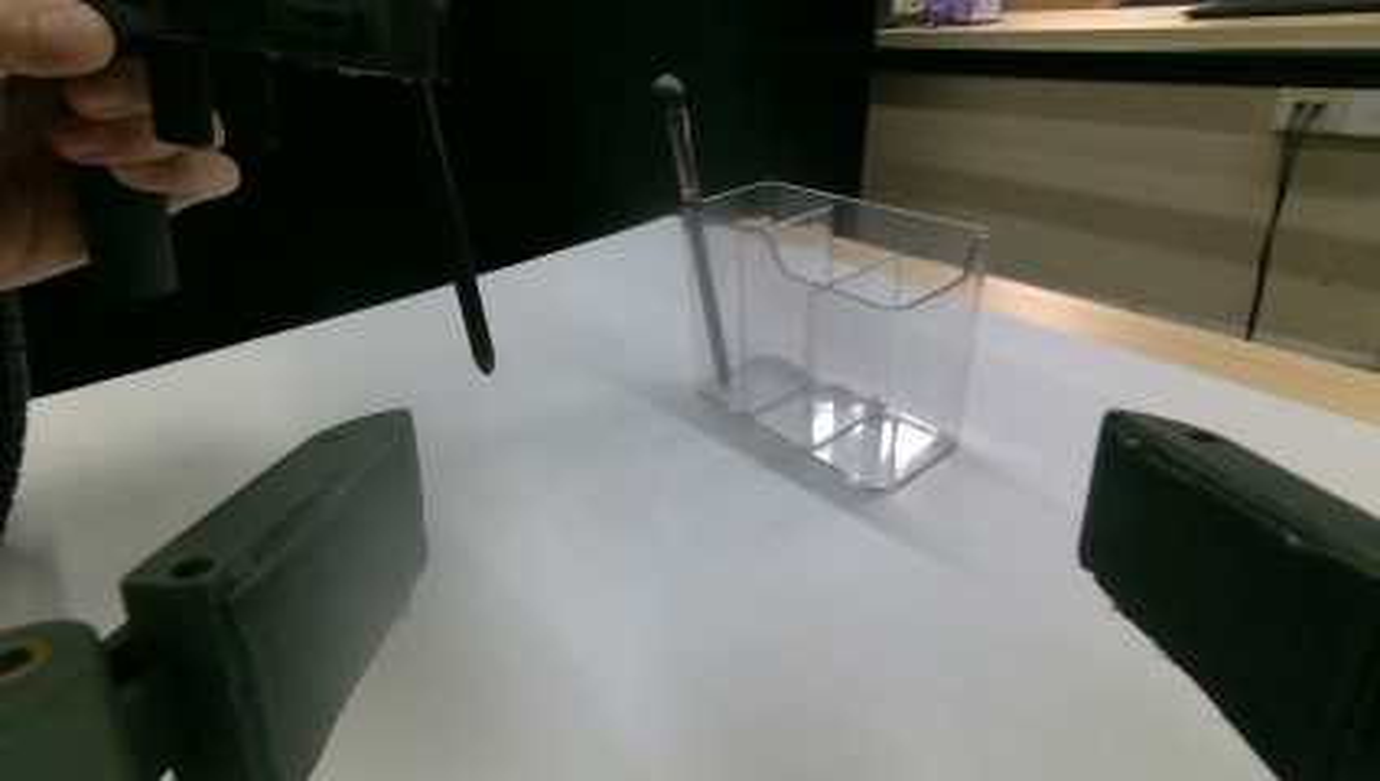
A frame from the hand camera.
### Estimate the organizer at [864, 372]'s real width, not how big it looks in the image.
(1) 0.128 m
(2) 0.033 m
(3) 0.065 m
1

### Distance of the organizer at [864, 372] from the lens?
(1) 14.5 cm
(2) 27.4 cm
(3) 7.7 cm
2

